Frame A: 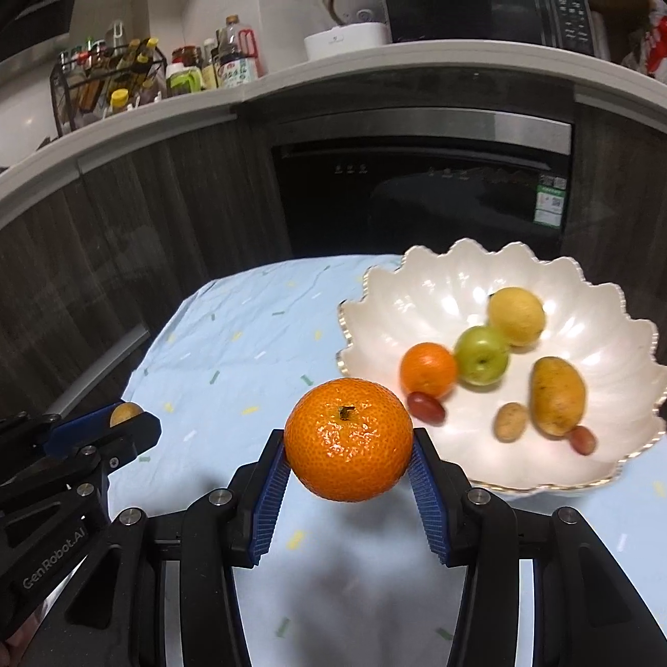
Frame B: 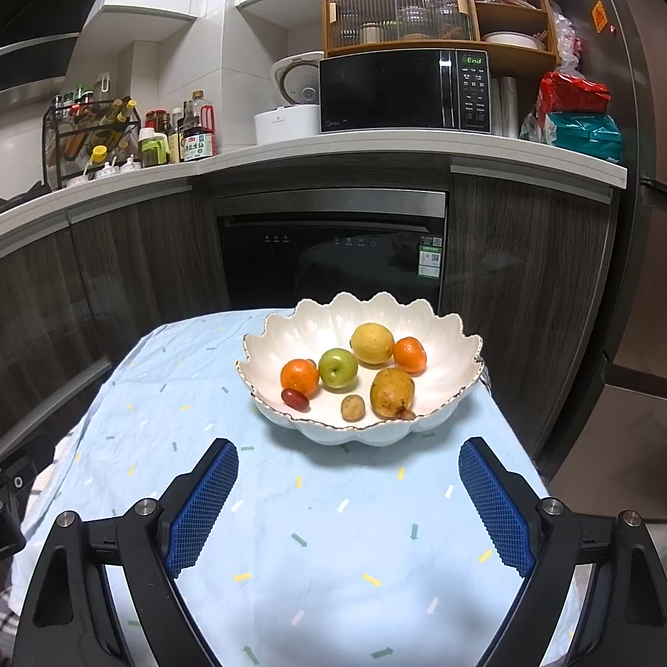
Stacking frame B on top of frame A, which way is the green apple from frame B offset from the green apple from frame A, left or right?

left

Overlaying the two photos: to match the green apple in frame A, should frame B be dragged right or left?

right

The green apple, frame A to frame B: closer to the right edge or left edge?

left edge

